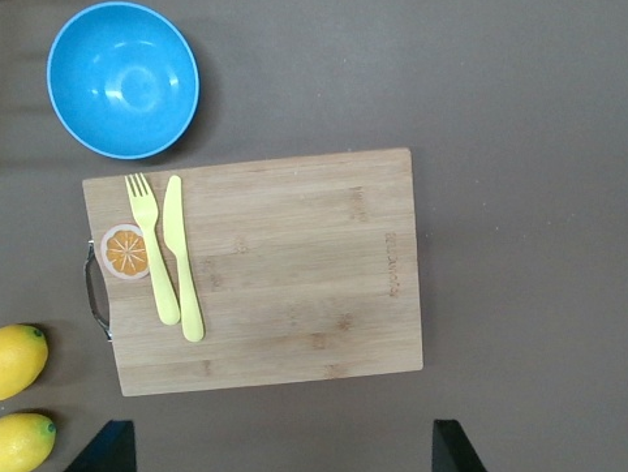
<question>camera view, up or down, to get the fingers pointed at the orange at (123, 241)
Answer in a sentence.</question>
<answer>Camera frame says up.</answer>
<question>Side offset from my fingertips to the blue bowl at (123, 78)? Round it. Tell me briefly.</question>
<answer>Roughly 18 cm left.</answer>
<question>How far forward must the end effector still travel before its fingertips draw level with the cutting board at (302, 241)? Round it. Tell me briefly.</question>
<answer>About 36 cm.</answer>
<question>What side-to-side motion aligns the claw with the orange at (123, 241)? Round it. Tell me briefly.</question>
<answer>From here, 19 cm left.</answer>
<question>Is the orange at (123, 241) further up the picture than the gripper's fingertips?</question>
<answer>Yes.</answer>
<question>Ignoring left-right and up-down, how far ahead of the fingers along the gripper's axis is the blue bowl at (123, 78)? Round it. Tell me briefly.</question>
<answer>Estimated 34 cm.</answer>
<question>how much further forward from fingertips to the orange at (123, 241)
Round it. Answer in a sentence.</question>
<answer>That'd be 35 cm.</answer>
